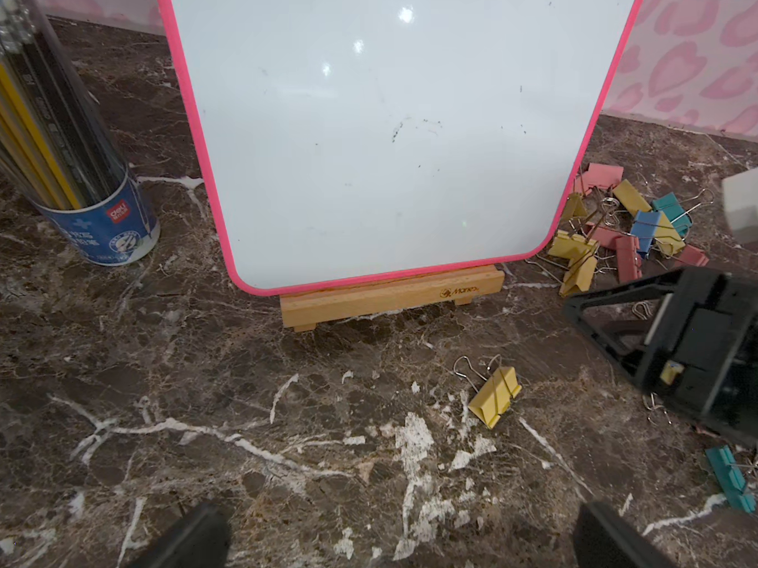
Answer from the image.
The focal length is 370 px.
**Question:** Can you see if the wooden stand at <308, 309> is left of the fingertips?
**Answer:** yes

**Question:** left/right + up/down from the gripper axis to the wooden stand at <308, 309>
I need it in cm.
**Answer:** left: 7.0 cm / down: 3.9 cm

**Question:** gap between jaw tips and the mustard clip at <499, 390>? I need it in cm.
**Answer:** 24.9 cm

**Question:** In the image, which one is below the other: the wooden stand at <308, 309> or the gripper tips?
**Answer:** the gripper tips

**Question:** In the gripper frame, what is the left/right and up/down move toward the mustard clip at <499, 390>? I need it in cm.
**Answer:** right: 8.7 cm / down: 12.0 cm

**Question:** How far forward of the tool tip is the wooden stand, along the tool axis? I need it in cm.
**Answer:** 18.8 cm

